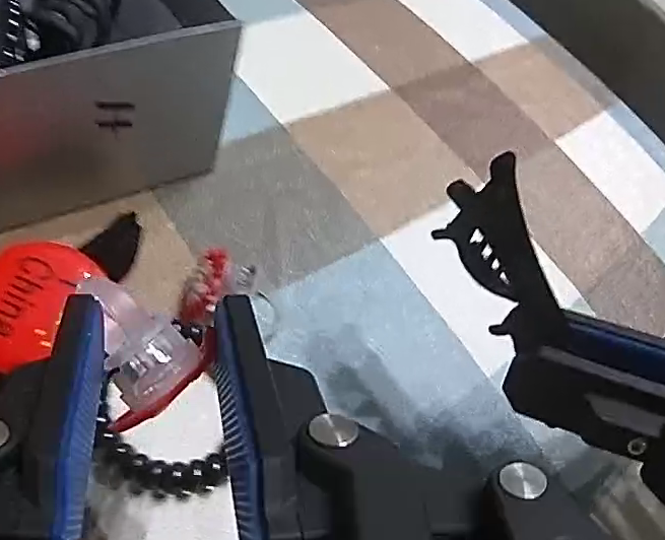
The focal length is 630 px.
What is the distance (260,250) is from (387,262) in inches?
1.82

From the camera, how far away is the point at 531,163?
0.28 metres

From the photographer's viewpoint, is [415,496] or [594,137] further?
[594,137]

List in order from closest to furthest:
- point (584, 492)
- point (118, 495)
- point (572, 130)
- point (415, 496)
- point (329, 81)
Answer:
point (415, 496), point (118, 495), point (584, 492), point (329, 81), point (572, 130)

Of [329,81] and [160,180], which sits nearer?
[160,180]

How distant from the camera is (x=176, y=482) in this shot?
154 mm

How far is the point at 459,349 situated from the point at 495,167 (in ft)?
0.25

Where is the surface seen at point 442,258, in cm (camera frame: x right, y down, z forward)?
(4.1, -0.3, 23.1)

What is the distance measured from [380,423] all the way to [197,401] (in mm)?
55

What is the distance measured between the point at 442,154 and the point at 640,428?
161 millimetres

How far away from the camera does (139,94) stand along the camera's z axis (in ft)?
0.55

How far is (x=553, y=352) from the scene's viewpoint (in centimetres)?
15.0

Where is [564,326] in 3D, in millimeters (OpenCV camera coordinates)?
(61, 16, 156)

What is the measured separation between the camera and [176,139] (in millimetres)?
195

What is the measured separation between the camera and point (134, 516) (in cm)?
15.0

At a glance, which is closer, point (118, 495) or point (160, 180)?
point (118, 495)

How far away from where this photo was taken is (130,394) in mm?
119

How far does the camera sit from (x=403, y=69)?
0.964 ft

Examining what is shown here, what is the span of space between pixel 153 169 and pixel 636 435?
167 mm

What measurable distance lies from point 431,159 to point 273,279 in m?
0.10

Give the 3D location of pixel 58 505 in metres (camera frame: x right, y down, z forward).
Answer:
(-0.033, 0.032, 0.071)

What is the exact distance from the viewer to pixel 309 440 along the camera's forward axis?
3.41 inches

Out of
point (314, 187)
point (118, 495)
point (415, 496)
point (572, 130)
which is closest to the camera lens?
point (415, 496)
